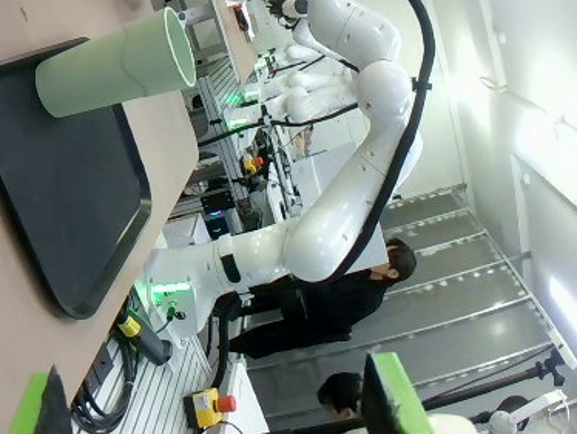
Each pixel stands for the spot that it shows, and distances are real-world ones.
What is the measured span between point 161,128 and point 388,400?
0.889 meters

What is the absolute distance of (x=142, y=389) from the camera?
0.955 m

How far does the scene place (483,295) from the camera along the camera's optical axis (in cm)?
444.5

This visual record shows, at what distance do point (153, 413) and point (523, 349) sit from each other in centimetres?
345.1

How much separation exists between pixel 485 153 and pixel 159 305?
4.525m

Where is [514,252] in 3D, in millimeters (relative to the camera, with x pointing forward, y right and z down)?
(4796, 2048, 341)

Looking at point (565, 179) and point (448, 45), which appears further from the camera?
point (448, 45)

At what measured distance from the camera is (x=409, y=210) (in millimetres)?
6047

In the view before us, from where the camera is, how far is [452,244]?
17.334ft

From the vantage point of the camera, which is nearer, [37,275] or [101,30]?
[37,275]

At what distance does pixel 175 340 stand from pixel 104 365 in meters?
0.294

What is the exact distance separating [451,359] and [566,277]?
3.620 ft

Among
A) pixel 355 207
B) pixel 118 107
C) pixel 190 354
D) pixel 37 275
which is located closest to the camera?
pixel 37 275

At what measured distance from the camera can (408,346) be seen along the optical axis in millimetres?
4181

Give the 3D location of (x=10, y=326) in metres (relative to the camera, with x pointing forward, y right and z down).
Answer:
(0.416, -0.226, 0.094)

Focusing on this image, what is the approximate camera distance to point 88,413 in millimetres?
736

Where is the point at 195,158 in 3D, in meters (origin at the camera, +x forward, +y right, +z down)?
(1.125, -0.189, -0.119)

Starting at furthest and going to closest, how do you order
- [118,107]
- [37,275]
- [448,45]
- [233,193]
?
[448,45]
[233,193]
[118,107]
[37,275]

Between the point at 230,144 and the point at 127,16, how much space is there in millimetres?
1562

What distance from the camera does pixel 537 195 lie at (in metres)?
4.165

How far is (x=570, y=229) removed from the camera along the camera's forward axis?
3.744 m

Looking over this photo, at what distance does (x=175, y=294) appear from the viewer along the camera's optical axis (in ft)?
3.501

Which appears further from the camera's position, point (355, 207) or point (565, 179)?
point (565, 179)
